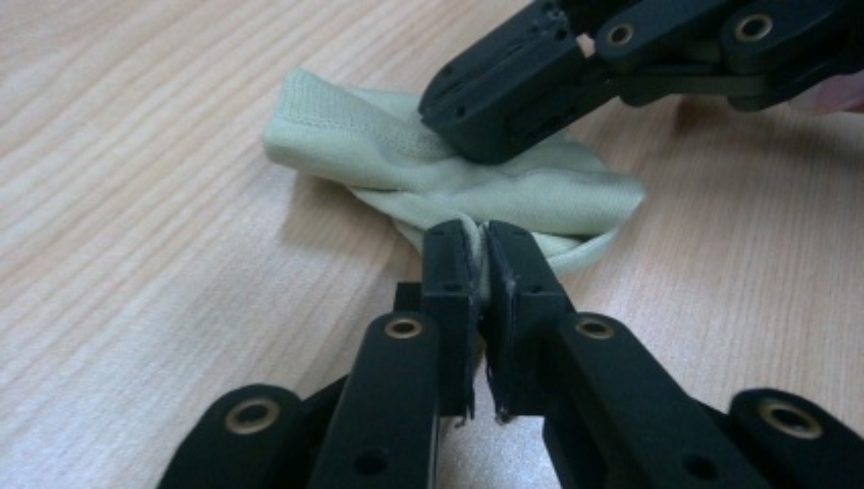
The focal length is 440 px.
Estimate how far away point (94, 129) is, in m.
0.121
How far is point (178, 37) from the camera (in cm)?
14.2
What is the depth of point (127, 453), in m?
0.087
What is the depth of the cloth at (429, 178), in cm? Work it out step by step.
Actual size ≈ 7.9 cm
Edge pixels: (265, 134), (617, 229)
Apparent size = √((617 - 265)² + (229 - 134)²) = 365 px
Distance from the camera = focal length × actual size / apparent size = 440 × 7.9 / 365 = 9.5 cm
